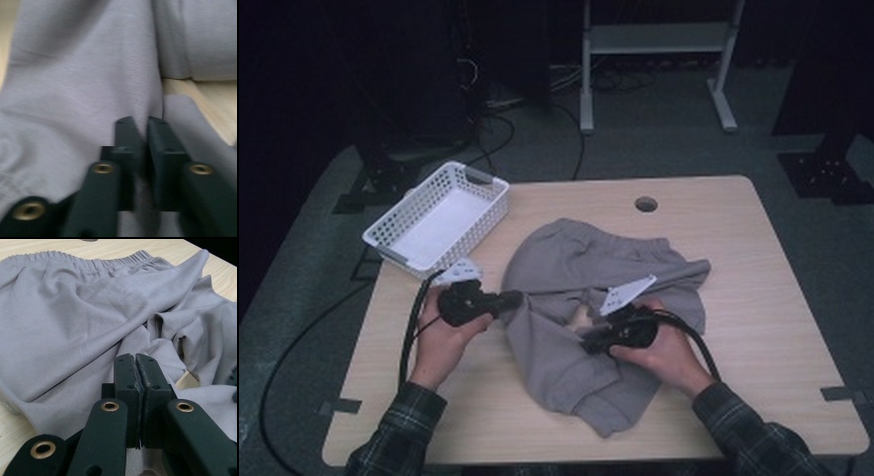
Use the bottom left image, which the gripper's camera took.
Calculate the distance from the grey fabric at <67, 328> to the surface at <179, 323>. Tell me briefly.
Answer: Around 0.118 m.
I need the depth offset of the grey fabric at <67, 328> relative to the surface at <10, 456>, please. Tell me briefly.
Answer: About 0.072 m.
How much is the distance from the surface at <48, 299> to the surface at <81, 334>? Answer in a sentence.
Answer: I'd say 0.061 m.
Checking: how far is the surface at <81, 334> from my camera right now? Tell me briefly.
Answer: 0.209 m from the camera.
How far is the surface at <48, 299> from me, looking through this camera? Tell me briefly.
Answer: About 0.233 m from the camera.
what depth is the surface at <30, 280> at
Answer in a sentence.
Answer: I'd estimate 0.243 m.
need distance the surface at <30, 280> to the surface at <66, 251>
Tell me briefly.
Answer: Somewhere around 0.136 m.
For this photo, is the surface at <66, 251> or the surface at <179, 323> closer to the camera? Tell me briefly.
Answer: the surface at <179, 323>
